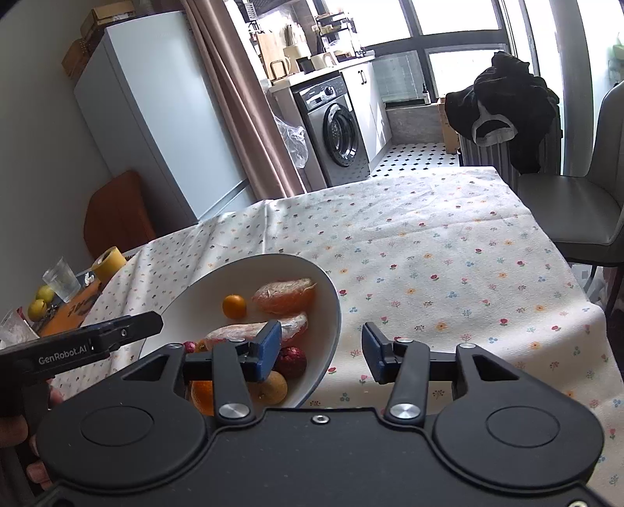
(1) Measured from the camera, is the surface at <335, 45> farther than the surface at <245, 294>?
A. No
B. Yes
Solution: B.
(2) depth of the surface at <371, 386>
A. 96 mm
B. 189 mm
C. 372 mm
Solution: B.
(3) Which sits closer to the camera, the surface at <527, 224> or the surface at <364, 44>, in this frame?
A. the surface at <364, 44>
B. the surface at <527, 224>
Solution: B.
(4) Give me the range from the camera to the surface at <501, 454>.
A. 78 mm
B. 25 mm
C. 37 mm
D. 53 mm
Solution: C.
